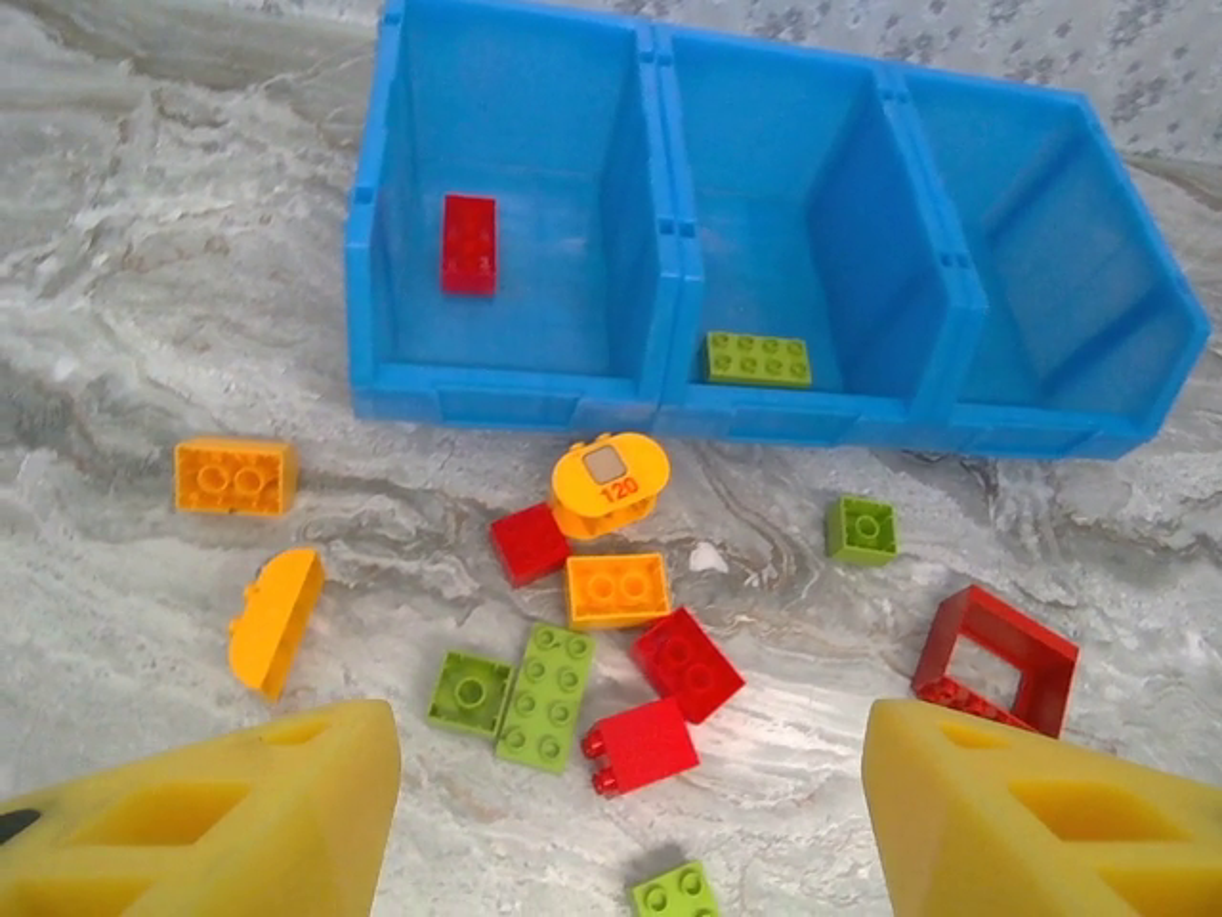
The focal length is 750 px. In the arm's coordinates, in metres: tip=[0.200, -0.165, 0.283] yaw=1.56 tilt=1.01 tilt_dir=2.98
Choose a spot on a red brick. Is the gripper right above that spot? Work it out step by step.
Red brick: at (468, 243)
Going straight down, the gripper lands at: (489, 858)
Error right in the image ~ -0.043 m
Error up in the image ~ 0.324 m
Image right, in the arm's axes = (cos(yaw), sin(yaw)) = (cos(1.56), sin(1.56)) = (0.011, 1.000)
Image up, in the arm's axes = (-sin(yaw), cos(yaw)) = (-1.000, 0.011)
Move = error right * image right + error up * image up = -0.043 * (0.011, 1.000) + 0.324 * (-1.000, 0.011) = (-0.324, -0.039) m
Goal = tip + move = (0.200, -0.165) + (-0.324, -0.039) = (-0.124, -0.204) m
Distance to move = sqrt((-0.324)**2 + (-0.039)**2) = 0.326 m
Lined up (within 0.02 m)? 0.326 >= 0.02, so no
